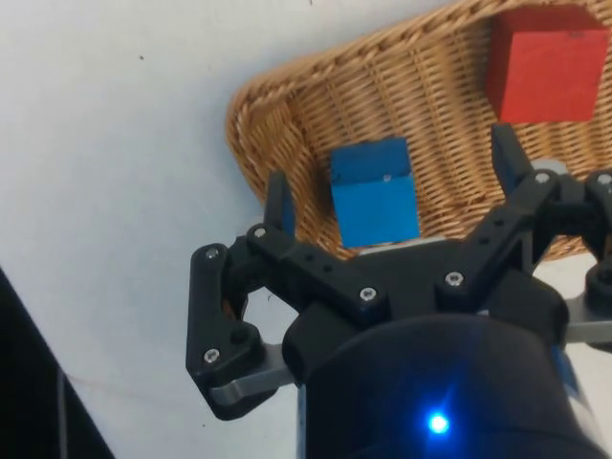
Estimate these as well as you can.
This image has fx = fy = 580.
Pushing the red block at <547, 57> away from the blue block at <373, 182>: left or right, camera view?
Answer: right
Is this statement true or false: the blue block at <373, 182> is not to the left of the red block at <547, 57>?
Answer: false
